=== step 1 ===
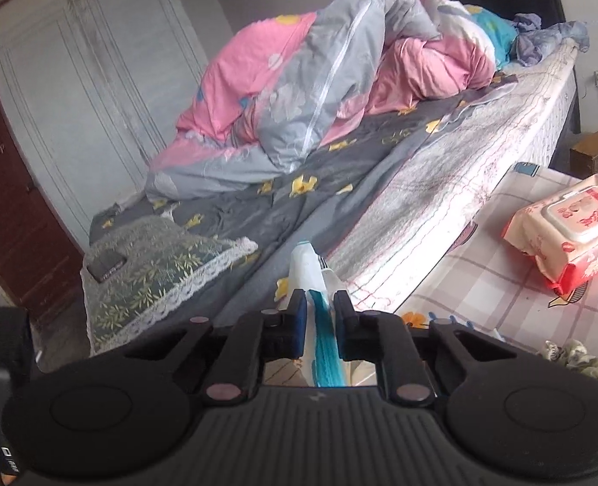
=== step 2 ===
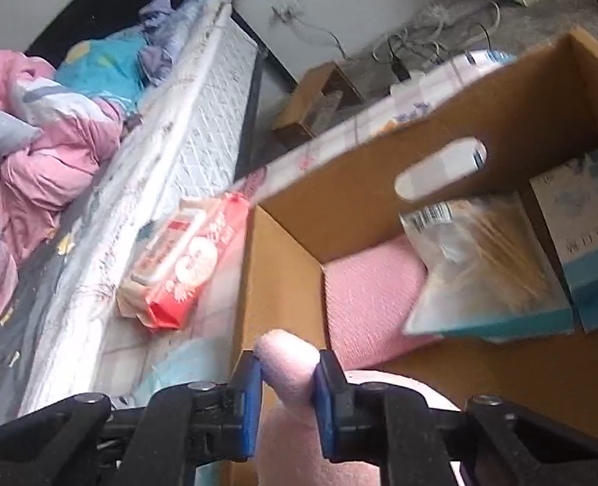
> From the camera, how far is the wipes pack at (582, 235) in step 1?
Around 9.6 in
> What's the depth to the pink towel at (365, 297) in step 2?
Around 15.6 in
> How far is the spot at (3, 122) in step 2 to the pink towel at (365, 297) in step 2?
Around 41.5 in
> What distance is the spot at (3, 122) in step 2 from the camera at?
Around 41.7 in
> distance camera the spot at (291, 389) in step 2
Around 4.9 in
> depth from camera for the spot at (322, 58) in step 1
Around 26.8 in
